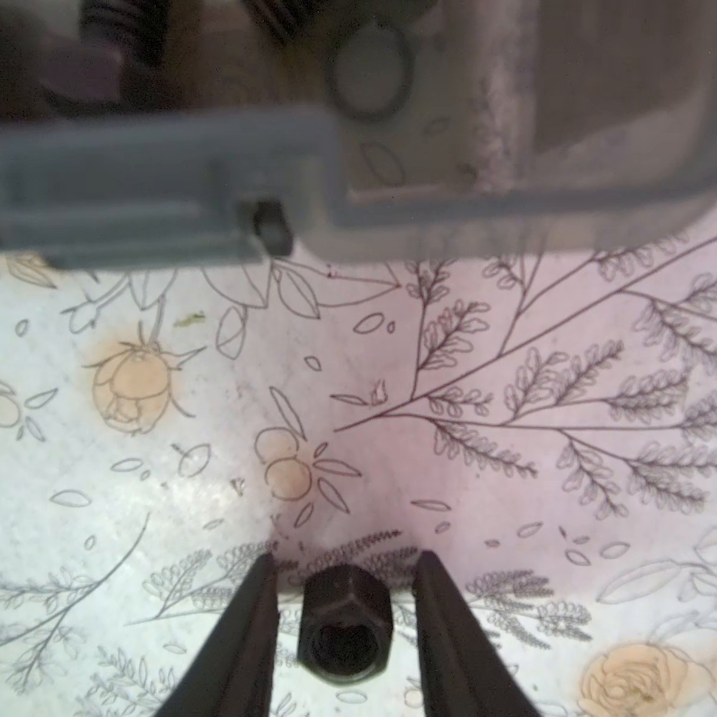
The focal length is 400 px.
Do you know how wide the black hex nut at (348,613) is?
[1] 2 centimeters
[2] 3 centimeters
[1] 2 centimeters

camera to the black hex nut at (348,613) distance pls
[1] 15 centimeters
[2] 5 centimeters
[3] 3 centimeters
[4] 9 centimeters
[4] 9 centimeters

